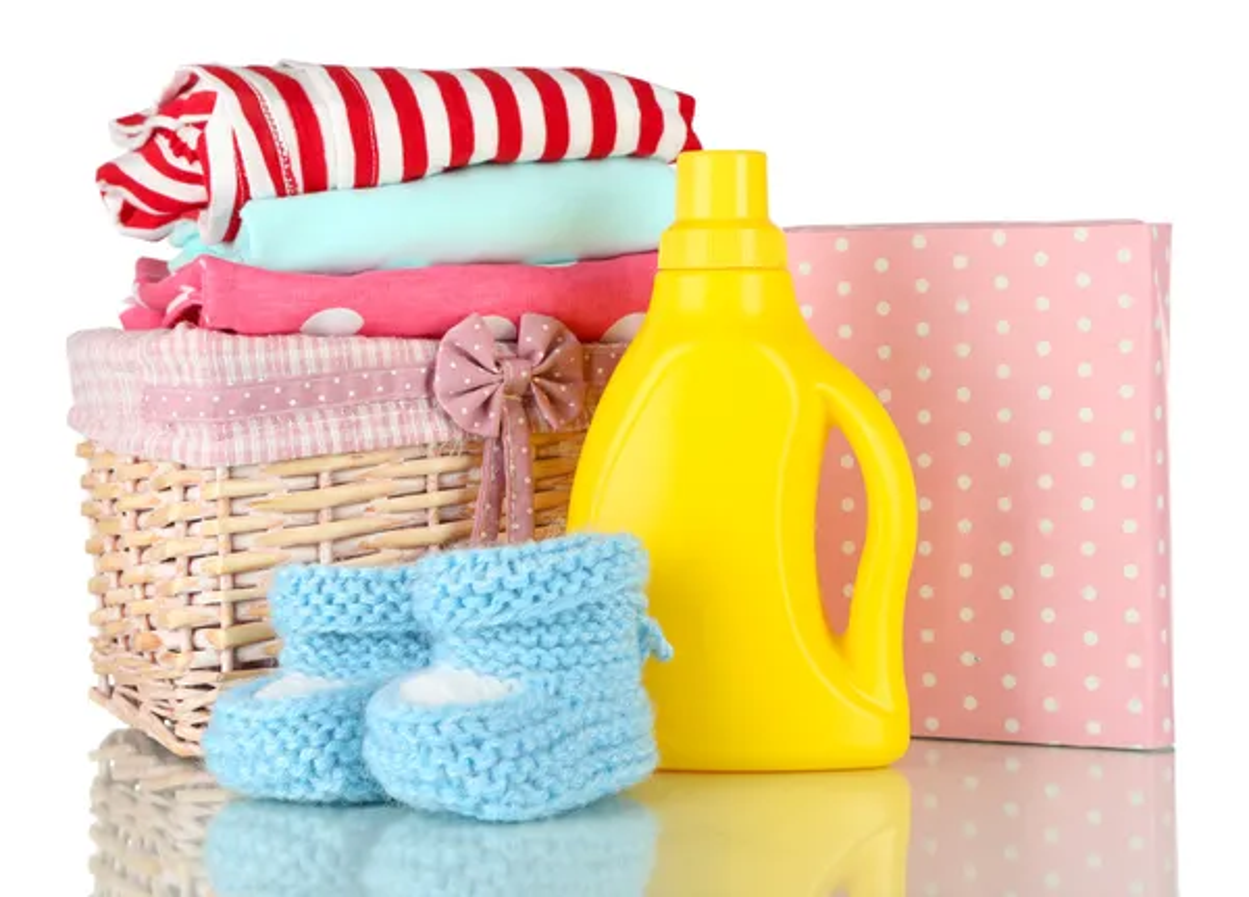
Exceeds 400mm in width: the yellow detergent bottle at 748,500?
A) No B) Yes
A)
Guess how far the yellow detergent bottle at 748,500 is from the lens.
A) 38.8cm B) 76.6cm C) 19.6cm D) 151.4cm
D)
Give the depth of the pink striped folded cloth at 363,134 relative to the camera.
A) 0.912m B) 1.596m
B)
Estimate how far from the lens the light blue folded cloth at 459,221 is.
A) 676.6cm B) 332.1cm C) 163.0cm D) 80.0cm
C)
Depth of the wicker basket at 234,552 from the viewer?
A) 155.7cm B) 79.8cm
A)
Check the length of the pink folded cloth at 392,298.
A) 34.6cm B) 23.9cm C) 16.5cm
B)
